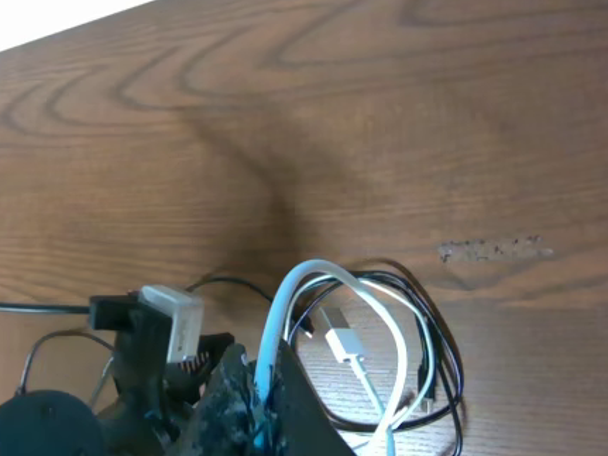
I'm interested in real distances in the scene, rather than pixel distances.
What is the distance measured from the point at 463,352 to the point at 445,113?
20.0cm

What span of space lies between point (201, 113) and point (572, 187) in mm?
344

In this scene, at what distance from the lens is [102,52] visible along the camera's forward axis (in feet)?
1.733

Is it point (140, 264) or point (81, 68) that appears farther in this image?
point (81, 68)

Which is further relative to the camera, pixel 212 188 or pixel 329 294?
pixel 212 188

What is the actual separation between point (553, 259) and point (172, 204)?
1.163 feet

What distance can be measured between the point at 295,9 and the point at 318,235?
226 millimetres

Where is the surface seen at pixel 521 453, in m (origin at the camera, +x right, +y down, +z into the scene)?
(0.165, 0.174, 0.378)

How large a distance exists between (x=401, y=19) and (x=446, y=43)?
0.154 ft

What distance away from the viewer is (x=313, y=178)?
440 mm

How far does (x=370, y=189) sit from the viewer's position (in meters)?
0.423

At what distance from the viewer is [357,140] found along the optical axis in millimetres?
429

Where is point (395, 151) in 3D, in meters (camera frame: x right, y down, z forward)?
(0.079, -0.068, 0.418)

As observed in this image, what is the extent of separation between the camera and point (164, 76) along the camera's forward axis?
1.635 ft

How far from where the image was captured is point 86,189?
52.5 cm

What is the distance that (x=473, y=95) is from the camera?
1.317ft

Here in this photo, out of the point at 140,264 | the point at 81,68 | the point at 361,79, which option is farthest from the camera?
the point at 81,68

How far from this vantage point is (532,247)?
1.257ft

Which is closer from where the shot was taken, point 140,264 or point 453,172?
point 453,172

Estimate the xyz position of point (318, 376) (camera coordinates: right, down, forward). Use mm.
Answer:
(11, 136, 429)

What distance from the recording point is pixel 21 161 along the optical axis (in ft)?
1.842

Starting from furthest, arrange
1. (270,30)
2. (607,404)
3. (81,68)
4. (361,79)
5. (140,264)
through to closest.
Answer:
(81,68), (140,264), (270,30), (361,79), (607,404)

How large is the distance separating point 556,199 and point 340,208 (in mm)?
169
